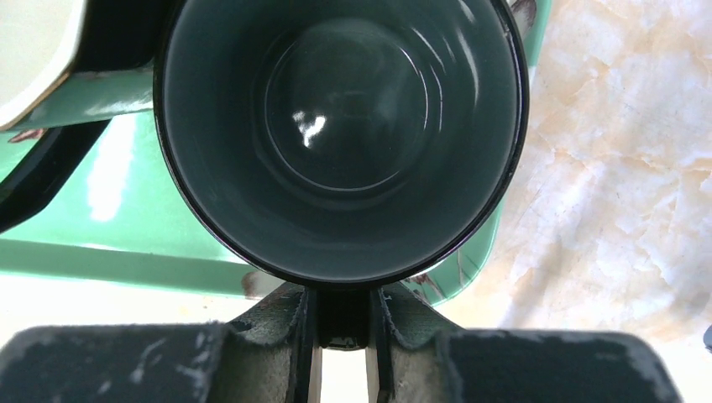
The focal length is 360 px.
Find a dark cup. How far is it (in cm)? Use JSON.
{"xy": [342, 105], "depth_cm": 12.3}
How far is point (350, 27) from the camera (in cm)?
11.7
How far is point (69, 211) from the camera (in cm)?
18.5
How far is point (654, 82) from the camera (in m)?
0.175
